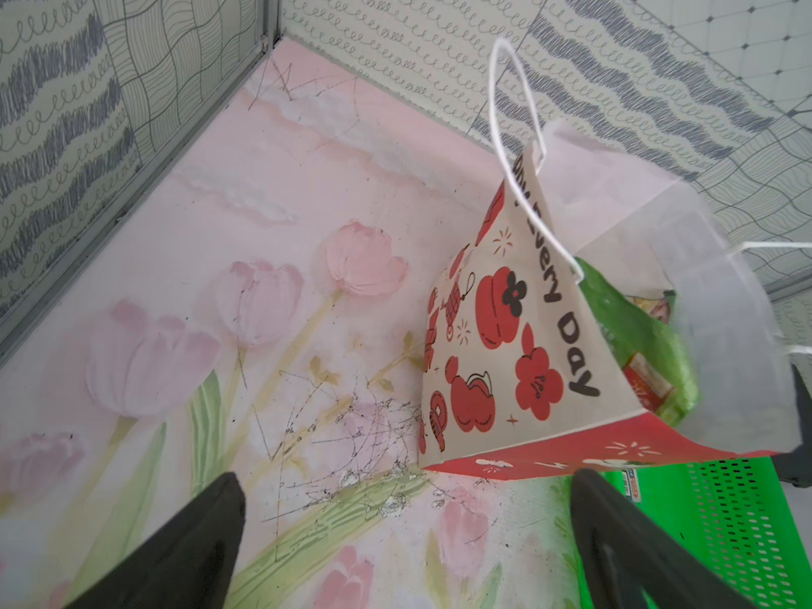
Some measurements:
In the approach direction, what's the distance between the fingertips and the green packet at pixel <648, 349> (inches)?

3.1

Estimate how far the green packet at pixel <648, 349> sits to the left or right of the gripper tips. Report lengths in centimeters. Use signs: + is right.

12.0

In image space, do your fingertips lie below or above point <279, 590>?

above

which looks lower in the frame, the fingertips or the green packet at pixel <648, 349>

the fingertips

